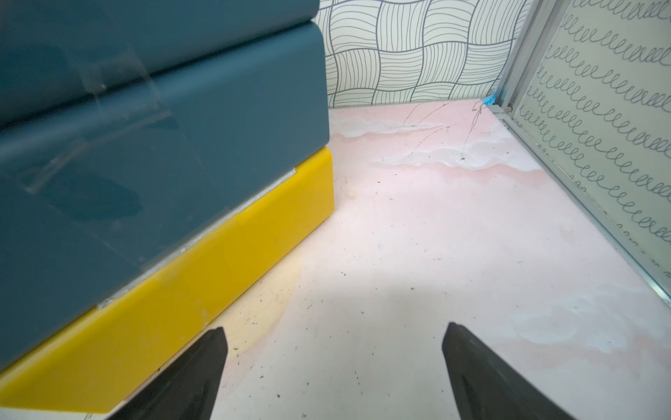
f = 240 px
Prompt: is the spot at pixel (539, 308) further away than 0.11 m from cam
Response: yep

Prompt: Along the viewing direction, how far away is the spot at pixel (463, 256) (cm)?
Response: 20.3 cm

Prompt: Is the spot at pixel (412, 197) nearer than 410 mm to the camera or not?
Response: yep

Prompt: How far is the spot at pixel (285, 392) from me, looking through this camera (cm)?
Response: 15.0 cm

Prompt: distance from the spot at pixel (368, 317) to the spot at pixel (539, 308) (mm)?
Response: 126 mm

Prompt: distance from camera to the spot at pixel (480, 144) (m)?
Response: 0.302 m

